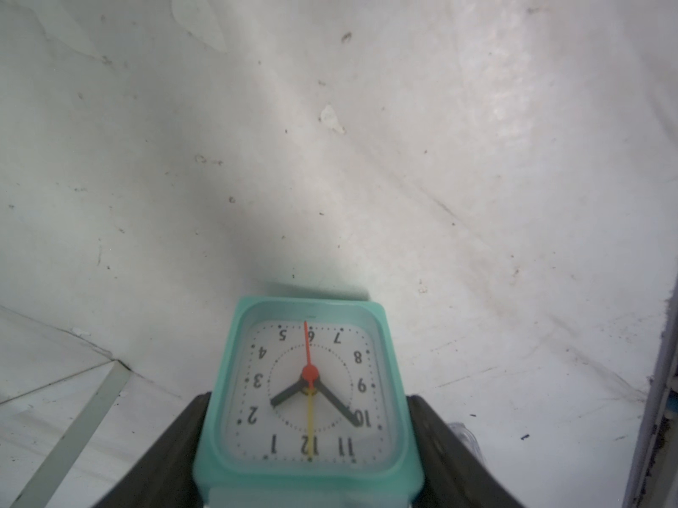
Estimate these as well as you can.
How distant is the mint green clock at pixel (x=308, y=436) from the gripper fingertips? Around 1.8 centimetres to the mint green clock.
